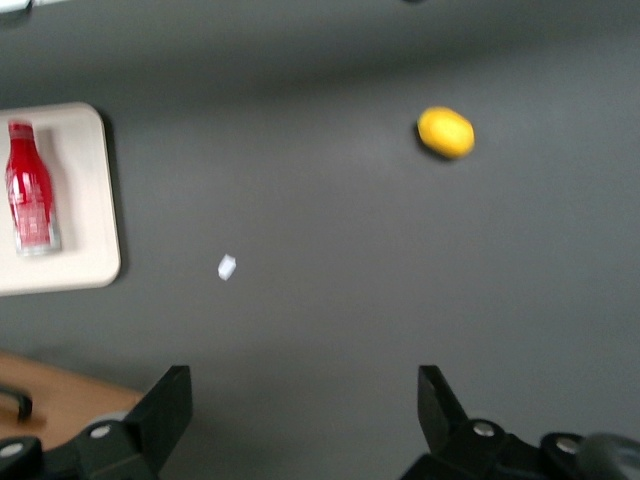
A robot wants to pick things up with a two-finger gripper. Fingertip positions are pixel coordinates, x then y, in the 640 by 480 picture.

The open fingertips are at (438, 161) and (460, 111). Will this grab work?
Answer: Yes

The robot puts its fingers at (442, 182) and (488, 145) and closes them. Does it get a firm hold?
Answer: No

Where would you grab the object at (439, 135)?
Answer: [[431, 157], [457, 111]]

